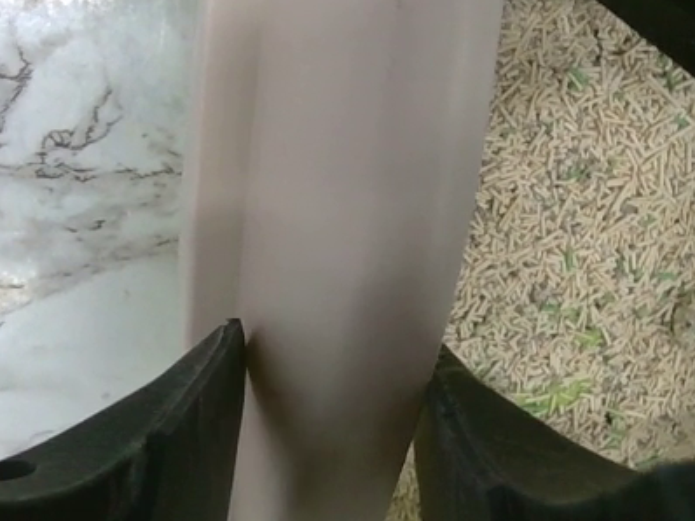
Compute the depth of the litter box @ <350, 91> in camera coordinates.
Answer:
Around 0.105 meters
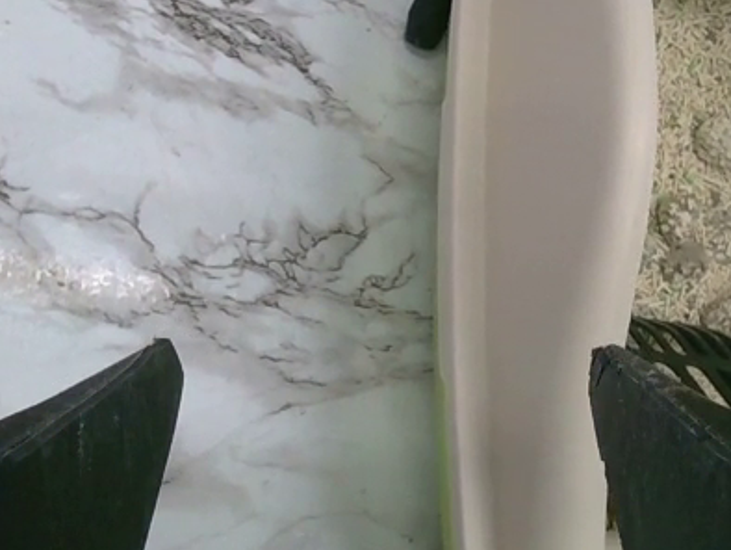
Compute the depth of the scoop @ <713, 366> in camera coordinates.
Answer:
Around 0.281 meters
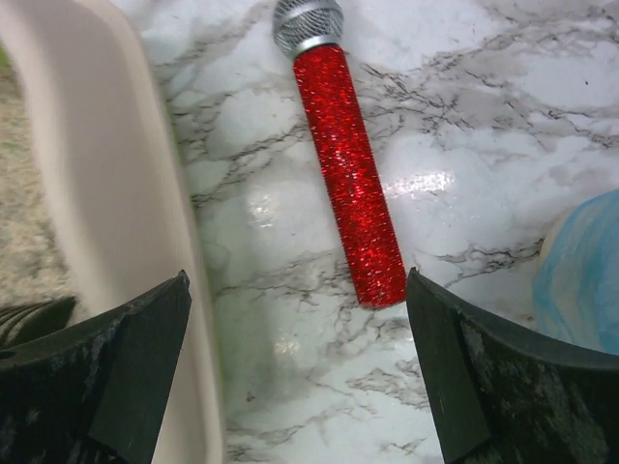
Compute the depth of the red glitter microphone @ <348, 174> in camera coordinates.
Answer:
Around 0.261 meters
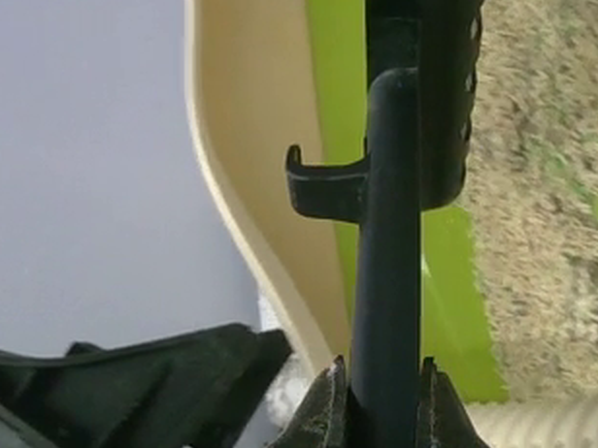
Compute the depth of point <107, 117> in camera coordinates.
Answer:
Around 0.799 meters
